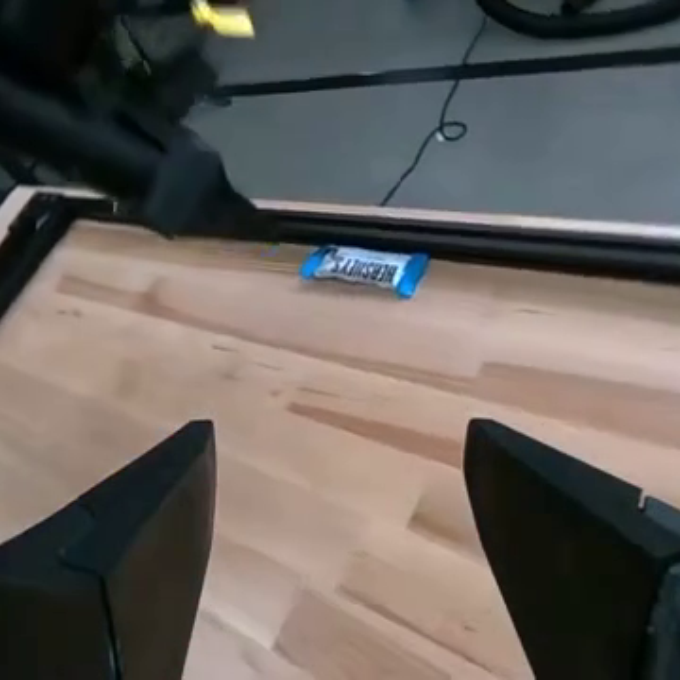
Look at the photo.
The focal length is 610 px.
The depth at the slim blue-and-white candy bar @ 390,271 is 43.8 centimeters.
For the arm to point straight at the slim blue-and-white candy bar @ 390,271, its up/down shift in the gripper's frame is 5.2 centimeters down.
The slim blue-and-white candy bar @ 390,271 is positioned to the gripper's right.
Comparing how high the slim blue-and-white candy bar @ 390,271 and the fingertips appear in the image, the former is higher.
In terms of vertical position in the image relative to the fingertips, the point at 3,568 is further down.
